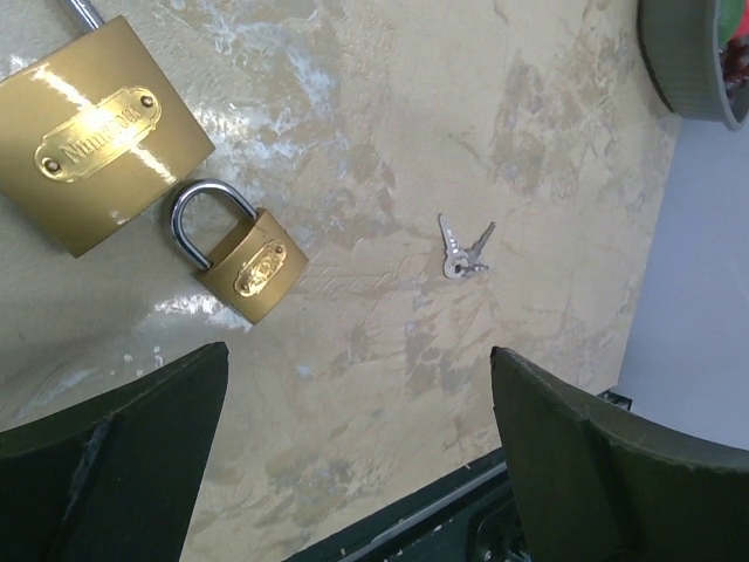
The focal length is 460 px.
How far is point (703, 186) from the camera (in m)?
0.58
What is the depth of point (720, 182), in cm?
56.4
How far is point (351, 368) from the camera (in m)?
0.25
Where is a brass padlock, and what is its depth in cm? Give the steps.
Location: (255, 264)
Endpoints: (180, 192), (284, 296)
Apparent size = sqrt((284 - 180)^2 + (296 - 192)^2) = 147 px
Real size: about 5.6 cm
Depth = focal length * real size / apparent size = 460 * 5.6 / 147 = 17.5 cm
